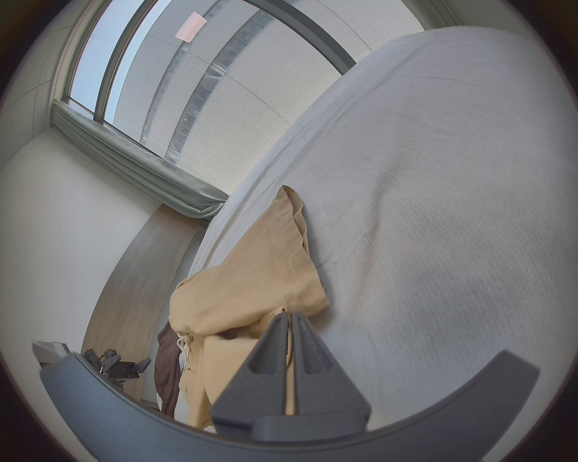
Input: From the camera, how far is the surface at 321,319? Roughly is fine.
Output: Around 11 cm
Input: From the viewpoint of this shot, is the surface at 402,201 under 6 cm away? Write 1 for yes and 0 for no.
Output: 0
Input: Find the distance between the surface at 156,224 and the surface at 321,319. Roughly is fine.
Output: Around 139 cm
Input: closer to camera: the surface at 374,205 or the surface at 156,224?
Output: The surface at 374,205
Input: Depth estimate for the surface at 384,299, please. Roughly is fine.
Output: Around 8 cm
Input: delta depth the surface at 370,133 vs the surface at 430,209? Roughly is fine.
Output: Around 9 cm
